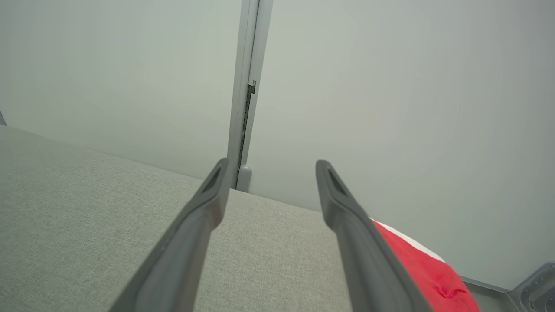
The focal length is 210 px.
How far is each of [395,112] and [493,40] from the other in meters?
0.224

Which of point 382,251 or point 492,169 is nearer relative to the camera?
point 382,251

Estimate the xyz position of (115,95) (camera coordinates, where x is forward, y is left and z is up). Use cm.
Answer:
(62.0, 48.2, 17.6)

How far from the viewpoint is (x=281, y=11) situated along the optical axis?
1.496 feet

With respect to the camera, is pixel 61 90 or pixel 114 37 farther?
pixel 61 90

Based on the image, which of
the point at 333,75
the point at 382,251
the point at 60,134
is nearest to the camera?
the point at 382,251

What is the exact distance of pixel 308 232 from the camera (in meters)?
0.330

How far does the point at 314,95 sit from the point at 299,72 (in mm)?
67

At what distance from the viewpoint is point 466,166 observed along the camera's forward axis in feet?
1.722

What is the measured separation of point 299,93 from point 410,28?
264mm

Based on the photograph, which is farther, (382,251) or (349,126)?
(349,126)

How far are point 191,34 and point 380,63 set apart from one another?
44.7 centimetres

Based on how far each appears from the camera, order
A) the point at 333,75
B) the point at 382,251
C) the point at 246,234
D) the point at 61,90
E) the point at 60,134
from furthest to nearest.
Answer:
the point at 60,134 → the point at 61,90 → the point at 333,75 → the point at 246,234 → the point at 382,251

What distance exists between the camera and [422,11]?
1.332 feet

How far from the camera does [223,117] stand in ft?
1.944

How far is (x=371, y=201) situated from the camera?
62.6 centimetres

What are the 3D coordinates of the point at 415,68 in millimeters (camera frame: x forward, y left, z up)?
(454, -303, 187)

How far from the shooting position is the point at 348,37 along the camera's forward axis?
1.484 ft

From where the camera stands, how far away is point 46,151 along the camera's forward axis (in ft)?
1.177

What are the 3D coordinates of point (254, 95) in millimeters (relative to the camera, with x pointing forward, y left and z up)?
(554, 57, 152)

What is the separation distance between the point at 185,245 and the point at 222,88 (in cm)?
54.3

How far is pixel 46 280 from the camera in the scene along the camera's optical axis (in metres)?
0.189

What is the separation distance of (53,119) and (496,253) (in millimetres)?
1532
